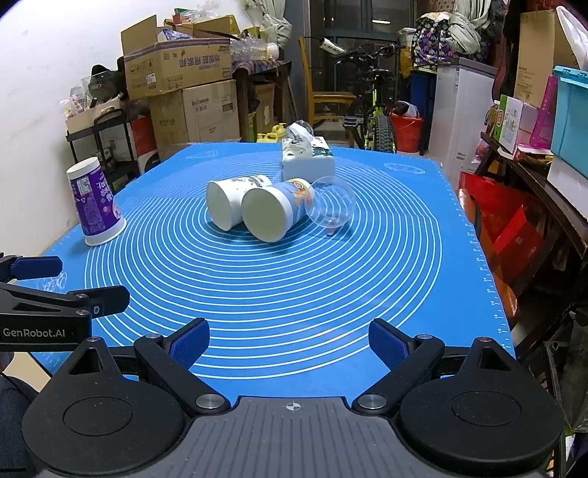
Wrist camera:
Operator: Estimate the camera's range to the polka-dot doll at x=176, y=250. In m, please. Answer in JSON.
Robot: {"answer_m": null}
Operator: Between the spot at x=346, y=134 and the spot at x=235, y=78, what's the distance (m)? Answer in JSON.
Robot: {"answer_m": 1.342}
